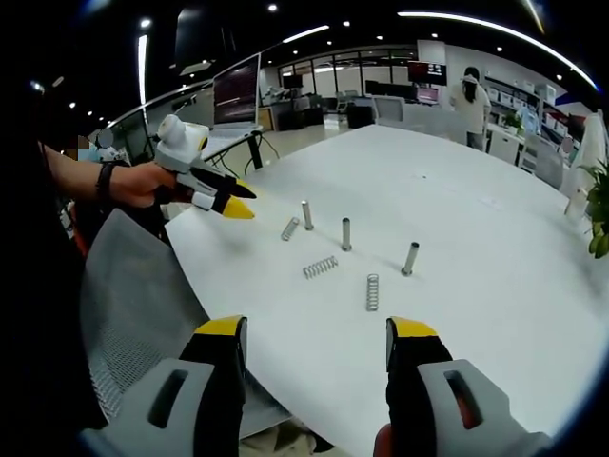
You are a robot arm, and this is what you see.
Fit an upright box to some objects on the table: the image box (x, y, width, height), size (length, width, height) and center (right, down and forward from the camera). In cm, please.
1. metal pin: [402, 242, 18, 34]; [1.3, 0.8, 5.7]; [14.4, 4.6, 24.6] cm

